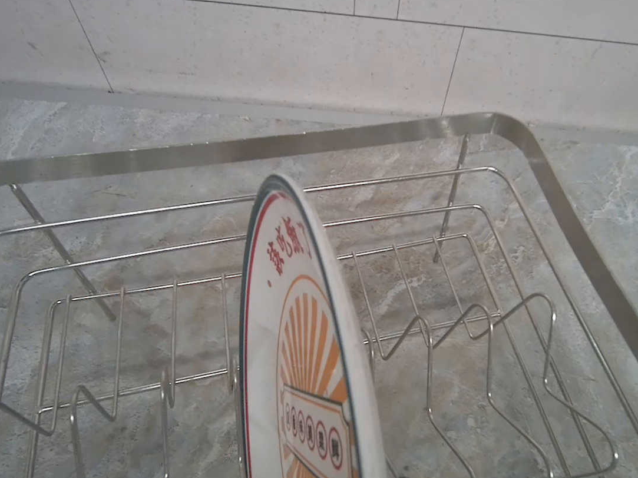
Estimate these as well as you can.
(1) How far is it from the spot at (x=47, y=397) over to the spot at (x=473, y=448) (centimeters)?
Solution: 26.5
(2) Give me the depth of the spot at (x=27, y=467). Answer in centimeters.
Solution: 23.7
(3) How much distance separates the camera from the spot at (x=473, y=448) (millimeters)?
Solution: 230
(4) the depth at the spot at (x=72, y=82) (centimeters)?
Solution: 44.1
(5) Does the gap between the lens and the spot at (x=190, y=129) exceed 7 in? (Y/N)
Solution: Y
